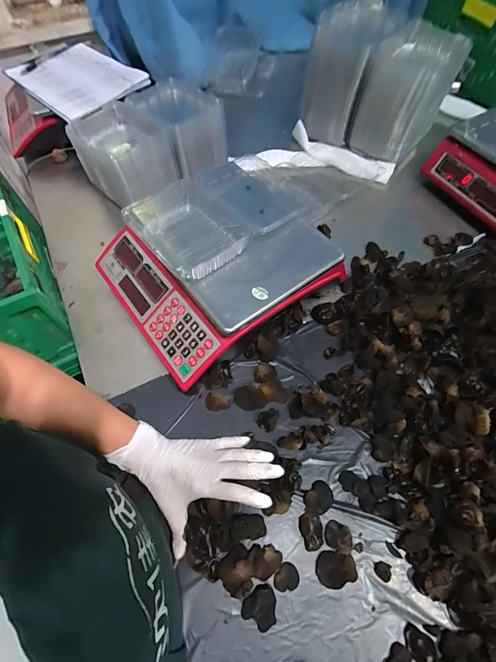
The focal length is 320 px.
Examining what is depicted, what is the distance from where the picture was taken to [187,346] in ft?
1.528

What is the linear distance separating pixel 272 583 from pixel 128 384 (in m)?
0.321

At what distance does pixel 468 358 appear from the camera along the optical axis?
454 millimetres

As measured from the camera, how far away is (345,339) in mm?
524

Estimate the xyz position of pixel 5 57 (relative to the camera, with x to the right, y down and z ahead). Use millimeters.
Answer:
(-608, -686, 815)

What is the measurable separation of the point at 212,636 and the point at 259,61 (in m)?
1.281

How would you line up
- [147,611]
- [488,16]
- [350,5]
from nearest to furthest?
[147,611] < [350,5] < [488,16]

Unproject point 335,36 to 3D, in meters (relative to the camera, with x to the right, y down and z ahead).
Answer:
(0.181, -0.609, 0.672)

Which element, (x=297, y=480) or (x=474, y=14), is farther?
(x=474, y=14)

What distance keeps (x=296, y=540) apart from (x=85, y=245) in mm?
614

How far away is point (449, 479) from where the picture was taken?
0.396m

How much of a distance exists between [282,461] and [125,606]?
0.758 feet

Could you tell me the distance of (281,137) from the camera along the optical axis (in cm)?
83.3

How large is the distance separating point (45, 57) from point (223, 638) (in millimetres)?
1181

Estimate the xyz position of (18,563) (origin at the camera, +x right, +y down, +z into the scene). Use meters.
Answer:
(-0.120, 0.121, 0.170)

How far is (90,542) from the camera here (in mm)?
221

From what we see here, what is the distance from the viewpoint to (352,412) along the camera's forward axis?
0.442 meters

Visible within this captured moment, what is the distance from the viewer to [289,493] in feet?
1.319

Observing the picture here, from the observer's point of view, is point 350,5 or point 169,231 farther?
point 350,5

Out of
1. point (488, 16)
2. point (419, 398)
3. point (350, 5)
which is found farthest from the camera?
point (488, 16)

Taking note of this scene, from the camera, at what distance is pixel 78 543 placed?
0.210 meters

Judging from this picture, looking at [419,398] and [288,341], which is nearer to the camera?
[419,398]

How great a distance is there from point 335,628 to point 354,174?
2.555 feet
